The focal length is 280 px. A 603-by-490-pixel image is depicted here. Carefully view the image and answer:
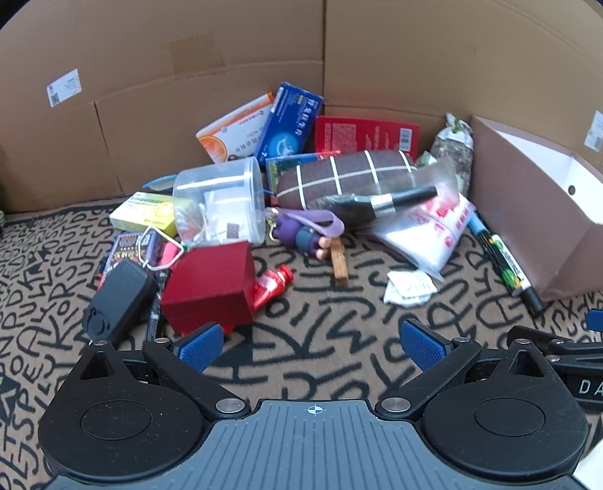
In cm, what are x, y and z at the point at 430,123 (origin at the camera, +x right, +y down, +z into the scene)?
(17.5, -19.7, 35.9)

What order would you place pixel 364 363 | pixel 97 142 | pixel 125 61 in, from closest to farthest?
pixel 364 363 → pixel 125 61 → pixel 97 142

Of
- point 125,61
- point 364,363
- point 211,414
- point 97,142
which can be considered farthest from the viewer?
point 97,142

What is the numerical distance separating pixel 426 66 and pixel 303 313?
0.354 metres

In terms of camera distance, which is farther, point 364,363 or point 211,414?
point 364,363

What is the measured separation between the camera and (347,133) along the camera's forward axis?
0.332 meters

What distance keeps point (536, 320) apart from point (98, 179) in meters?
0.651

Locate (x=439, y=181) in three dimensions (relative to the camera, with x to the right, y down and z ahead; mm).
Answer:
(124, -74, 250)

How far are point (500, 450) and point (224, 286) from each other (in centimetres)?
19.7

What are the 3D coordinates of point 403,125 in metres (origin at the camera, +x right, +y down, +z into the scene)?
(0.119, -0.172, 0.328)

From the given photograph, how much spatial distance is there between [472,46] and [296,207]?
1.136 ft

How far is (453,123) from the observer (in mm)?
344

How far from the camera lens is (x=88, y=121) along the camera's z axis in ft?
0.963

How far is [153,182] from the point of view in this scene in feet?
1.091

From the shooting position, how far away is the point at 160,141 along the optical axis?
1.130 feet

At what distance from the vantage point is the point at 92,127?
302 mm

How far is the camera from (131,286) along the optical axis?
0.217 meters

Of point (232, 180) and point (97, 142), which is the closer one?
point (232, 180)

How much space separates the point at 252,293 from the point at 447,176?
0.698 ft

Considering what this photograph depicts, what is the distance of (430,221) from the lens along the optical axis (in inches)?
10.82

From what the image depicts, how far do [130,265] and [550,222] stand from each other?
16.68 inches

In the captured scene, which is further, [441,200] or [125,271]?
[441,200]

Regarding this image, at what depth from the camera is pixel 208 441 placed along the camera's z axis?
0.147 feet
